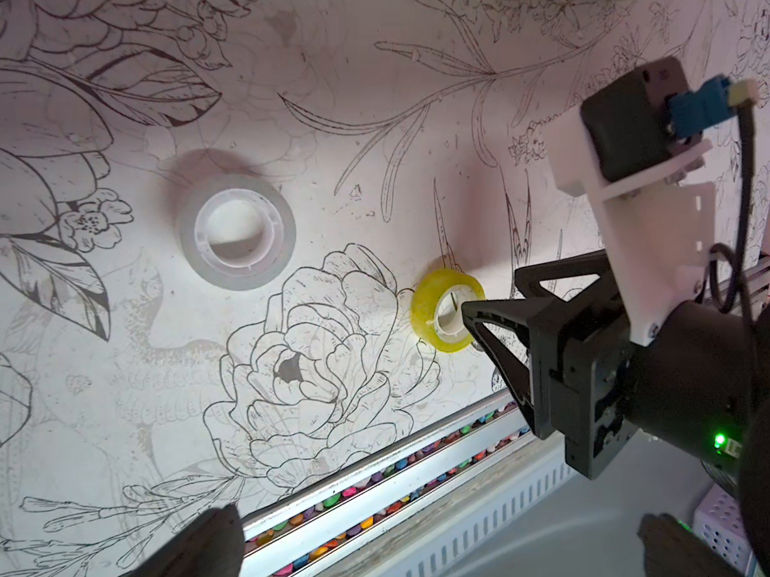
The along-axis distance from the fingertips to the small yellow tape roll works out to 0.17 m.
